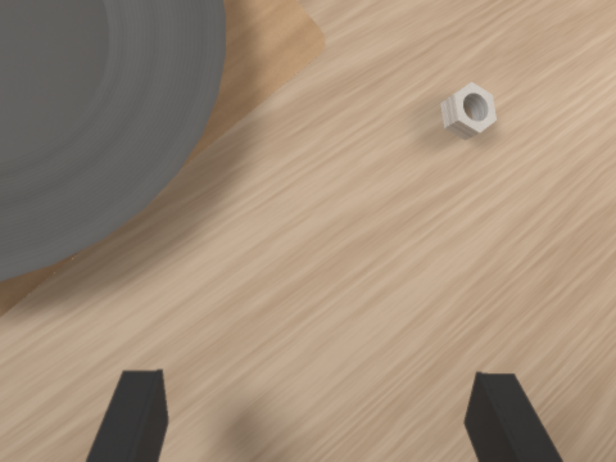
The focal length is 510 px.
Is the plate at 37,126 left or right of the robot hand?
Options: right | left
left
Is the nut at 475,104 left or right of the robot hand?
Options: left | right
right
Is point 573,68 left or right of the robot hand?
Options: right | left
right
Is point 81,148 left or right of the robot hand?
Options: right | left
left
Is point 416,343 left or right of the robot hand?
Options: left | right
right
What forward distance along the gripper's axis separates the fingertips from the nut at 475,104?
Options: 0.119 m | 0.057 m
0.119 m
